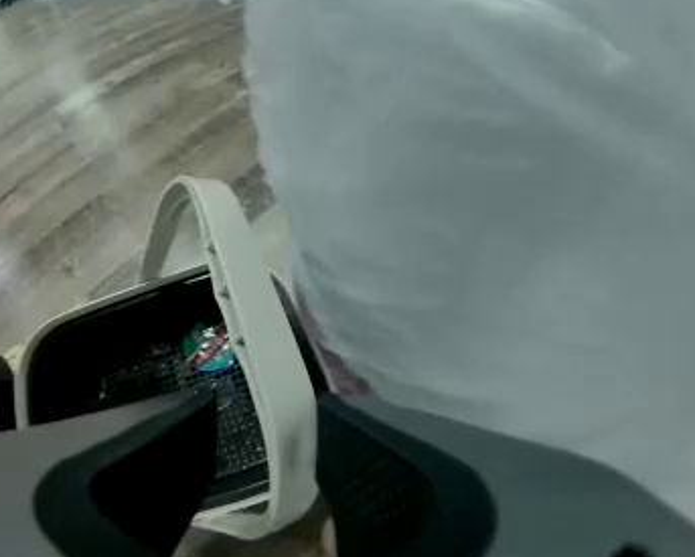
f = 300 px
Is point 45,55 less than 30 centimetres away from where the picture was taken? Reply YES or NO. -> NO
Quick check: how far is point 29,27 from point 29,118, in cm? -> 159.4 centimetres
Who's closer to the camera, point 264,205 or point 65,61? -> point 264,205
Depth-wise, point 102,65 or point 29,118: which comes first? -> point 29,118
What is the distance between the camera and point 29,27, in cm? -> 89.3 centimetres
Judging from the image, how far is point 31,276 from point 102,65, in cm? -> 82.3 centimetres
distance camera point 31,276
Answer in cm. -> 36.9 centimetres
